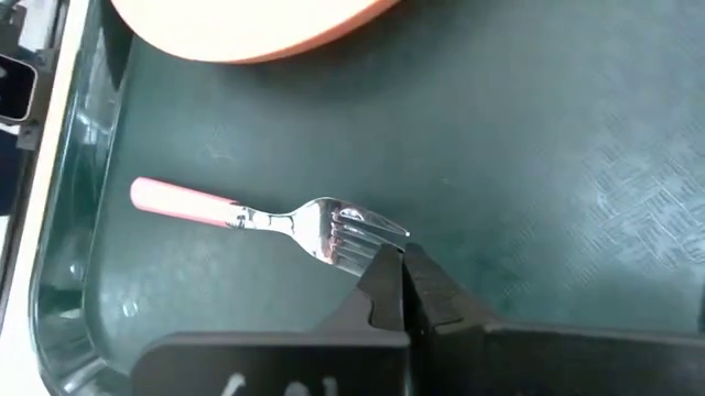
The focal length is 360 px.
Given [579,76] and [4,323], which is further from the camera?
[4,323]

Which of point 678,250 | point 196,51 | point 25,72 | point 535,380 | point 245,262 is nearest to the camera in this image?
point 535,380

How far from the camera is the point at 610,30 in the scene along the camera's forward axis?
140 mm

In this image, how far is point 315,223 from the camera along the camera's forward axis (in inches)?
6.27

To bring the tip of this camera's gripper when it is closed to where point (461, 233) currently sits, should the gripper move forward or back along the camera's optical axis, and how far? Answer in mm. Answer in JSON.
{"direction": "forward", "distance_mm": 44}

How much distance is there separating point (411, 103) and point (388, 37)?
37 mm

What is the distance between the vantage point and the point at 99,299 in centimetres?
23.1

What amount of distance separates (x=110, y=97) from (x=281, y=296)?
0.182 meters

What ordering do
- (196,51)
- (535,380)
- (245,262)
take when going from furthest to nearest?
(245,262)
(196,51)
(535,380)

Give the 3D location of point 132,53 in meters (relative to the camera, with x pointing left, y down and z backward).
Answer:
(0.155, -0.102, -0.244)

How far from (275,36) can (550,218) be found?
0.136 metres

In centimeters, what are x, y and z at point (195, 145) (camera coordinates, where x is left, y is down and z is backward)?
(9.8, -3.3, -21.4)

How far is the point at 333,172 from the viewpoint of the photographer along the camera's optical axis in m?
0.179

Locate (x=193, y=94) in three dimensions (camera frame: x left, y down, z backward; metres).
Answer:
(0.102, -0.066, -0.220)

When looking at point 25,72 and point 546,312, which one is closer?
point 546,312

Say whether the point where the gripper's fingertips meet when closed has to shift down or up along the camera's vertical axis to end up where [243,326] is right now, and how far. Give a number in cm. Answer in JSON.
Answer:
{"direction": "down", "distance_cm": 4.8}

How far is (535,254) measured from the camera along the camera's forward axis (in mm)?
141

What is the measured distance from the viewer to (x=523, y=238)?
0.472 feet

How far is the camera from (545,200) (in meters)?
0.142

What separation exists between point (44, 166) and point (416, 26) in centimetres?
24.1

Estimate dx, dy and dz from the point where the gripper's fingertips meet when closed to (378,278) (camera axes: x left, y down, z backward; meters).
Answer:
(0.006, -0.001, 0.028)

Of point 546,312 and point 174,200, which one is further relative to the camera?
point 174,200

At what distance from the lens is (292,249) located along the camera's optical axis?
7.14 inches

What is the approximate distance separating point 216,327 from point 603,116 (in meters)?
0.208

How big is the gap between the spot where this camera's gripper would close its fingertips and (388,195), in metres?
0.062

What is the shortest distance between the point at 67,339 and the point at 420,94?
25.7 cm

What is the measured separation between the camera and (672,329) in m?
0.122
